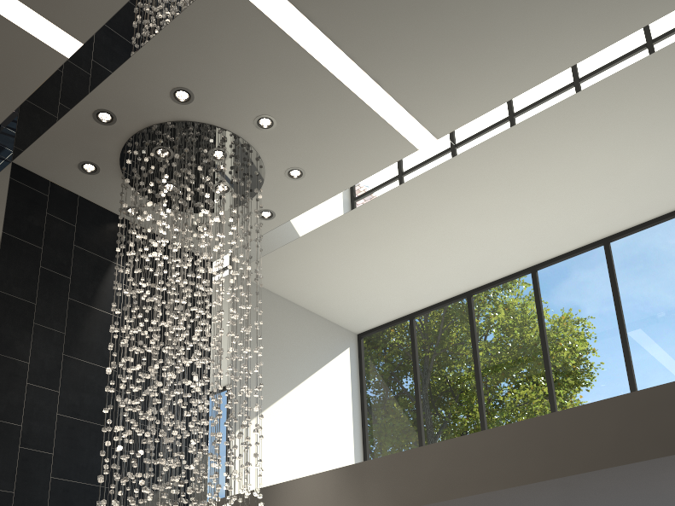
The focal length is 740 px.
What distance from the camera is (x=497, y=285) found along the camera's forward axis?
900 centimetres

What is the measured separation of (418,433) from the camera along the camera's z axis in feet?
29.0

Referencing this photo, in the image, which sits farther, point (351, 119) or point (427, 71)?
point (351, 119)

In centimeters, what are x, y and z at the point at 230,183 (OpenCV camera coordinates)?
(-101, -63, 726)

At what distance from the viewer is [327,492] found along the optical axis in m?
6.44

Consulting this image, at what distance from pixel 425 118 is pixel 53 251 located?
11.5ft

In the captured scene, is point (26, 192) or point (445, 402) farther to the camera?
point (445, 402)

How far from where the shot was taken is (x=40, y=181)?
23.2 ft

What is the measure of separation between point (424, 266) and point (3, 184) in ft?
14.6

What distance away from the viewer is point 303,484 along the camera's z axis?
21.9ft

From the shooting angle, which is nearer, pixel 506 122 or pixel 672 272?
pixel 506 122

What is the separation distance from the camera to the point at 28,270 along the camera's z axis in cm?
656

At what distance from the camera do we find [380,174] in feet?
23.8

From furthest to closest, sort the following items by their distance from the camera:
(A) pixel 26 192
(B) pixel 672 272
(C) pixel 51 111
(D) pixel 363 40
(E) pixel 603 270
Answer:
(E) pixel 603 270, (B) pixel 672 272, (A) pixel 26 192, (C) pixel 51 111, (D) pixel 363 40

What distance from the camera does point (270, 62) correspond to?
606 centimetres

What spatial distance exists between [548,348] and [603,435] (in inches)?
126

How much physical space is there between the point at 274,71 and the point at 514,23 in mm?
1823

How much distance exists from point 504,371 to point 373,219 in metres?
2.38

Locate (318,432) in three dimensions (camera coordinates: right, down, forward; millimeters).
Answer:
(-230, 2157, 8743)

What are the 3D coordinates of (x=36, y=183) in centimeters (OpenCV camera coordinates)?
(-274, -60, 702)

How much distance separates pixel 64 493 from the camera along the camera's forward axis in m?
5.91

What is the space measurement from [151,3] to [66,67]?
3.10ft

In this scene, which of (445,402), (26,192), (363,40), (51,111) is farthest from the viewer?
(445,402)
